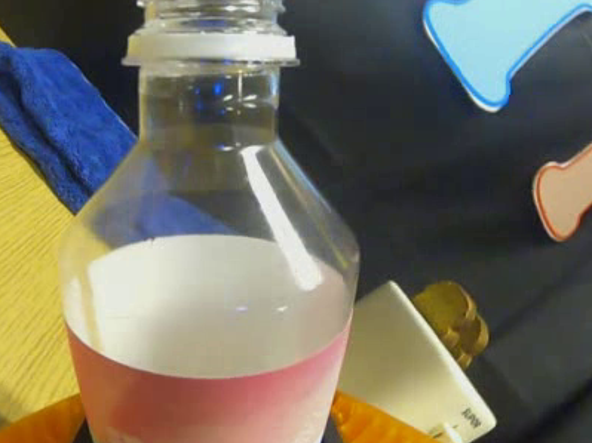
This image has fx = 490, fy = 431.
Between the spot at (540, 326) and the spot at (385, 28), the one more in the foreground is the spot at (385, 28).
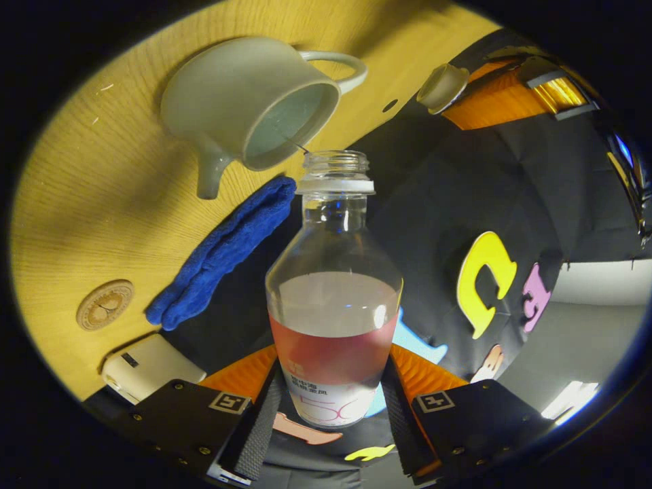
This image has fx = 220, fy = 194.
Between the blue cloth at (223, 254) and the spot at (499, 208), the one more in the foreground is the blue cloth at (223, 254).
